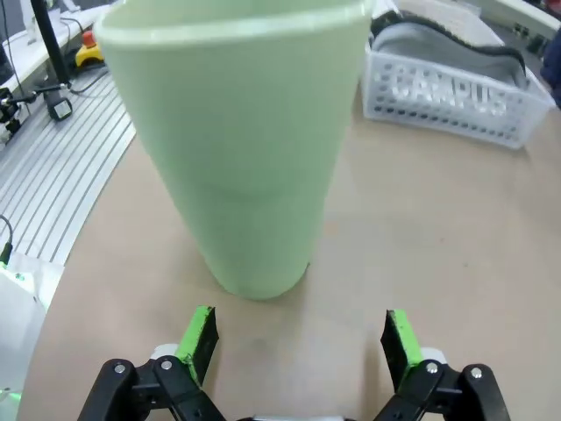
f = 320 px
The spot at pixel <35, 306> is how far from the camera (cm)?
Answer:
29.2
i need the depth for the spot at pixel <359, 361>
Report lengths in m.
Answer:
0.168
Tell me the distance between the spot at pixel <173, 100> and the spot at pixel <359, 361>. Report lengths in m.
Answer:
0.165
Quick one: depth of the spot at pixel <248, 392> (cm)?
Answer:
15.8
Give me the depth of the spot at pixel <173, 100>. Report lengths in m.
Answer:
0.071
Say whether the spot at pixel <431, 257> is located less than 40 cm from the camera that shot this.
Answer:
yes
